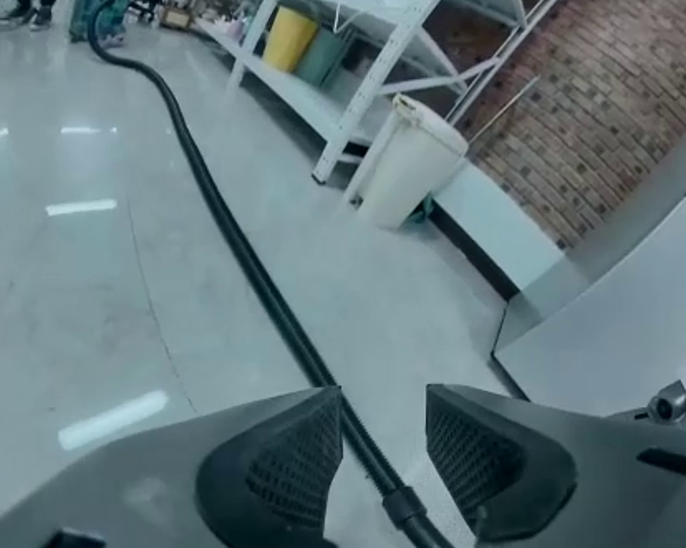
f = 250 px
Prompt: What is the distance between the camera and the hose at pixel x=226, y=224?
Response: The z-distance from the camera to the hose at pixel x=226, y=224 is 50.6 cm.

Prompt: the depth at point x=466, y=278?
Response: Point x=466, y=278 appears at a camera distance of 96.8 cm.

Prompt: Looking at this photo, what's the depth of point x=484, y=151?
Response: The camera sees point x=484, y=151 at a depth of 99.5 cm.

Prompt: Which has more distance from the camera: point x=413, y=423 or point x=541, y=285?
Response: Seen from the camera, of point x=541, y=285 and point x=413, y=423 the further one is point x=541, y=285.

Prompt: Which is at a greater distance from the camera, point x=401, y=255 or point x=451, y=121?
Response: Of point x=401, y=255 and point x=451, y=121, the one with the larger depth is point x=451, y=121.

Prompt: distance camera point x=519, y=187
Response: Point x=519, y=187 is at a depth of 93.0 cm.

